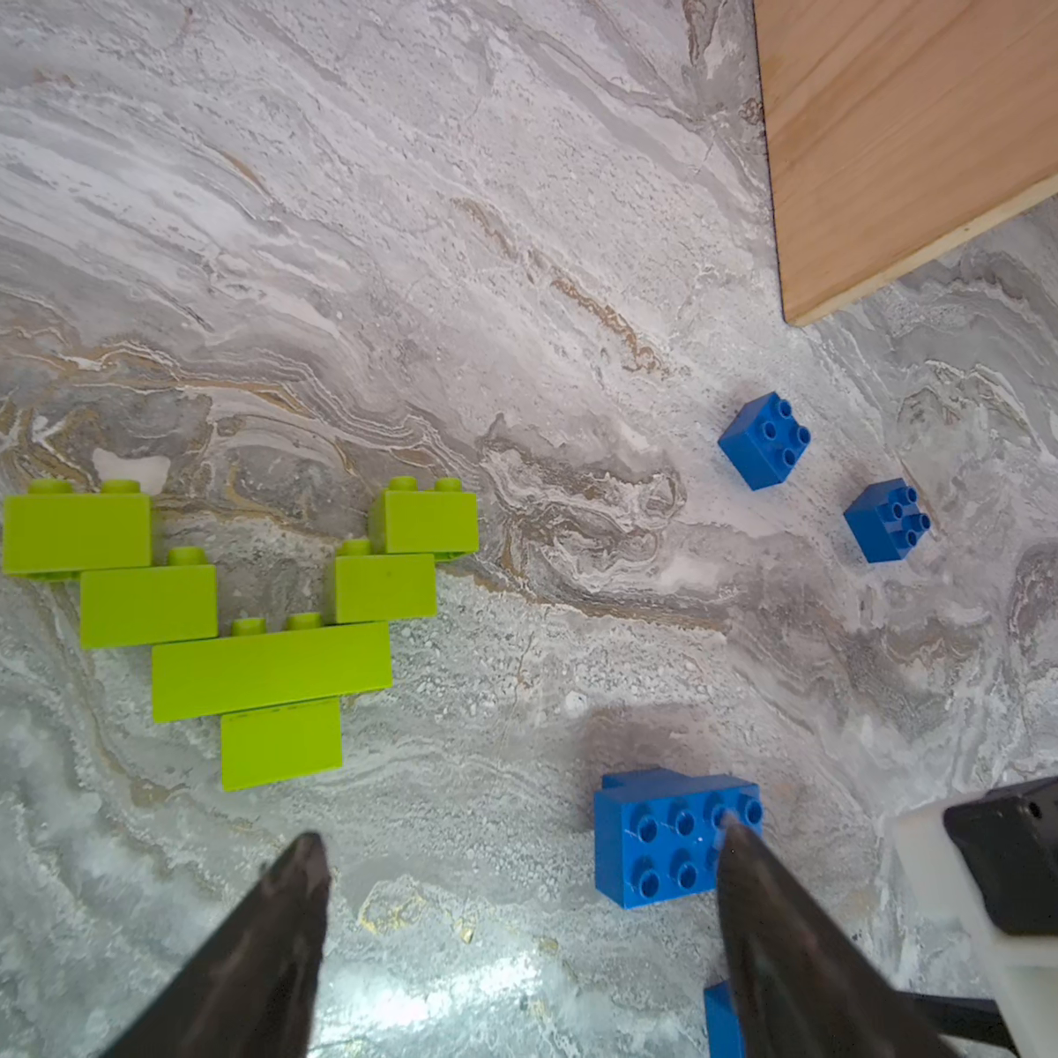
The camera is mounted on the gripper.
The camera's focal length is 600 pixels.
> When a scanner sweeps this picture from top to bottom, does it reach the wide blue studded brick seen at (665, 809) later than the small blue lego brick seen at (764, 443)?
Yes
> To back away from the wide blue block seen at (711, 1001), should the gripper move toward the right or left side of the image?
Left
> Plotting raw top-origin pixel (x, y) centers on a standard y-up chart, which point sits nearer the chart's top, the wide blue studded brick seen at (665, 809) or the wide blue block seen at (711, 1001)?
The wide blue block
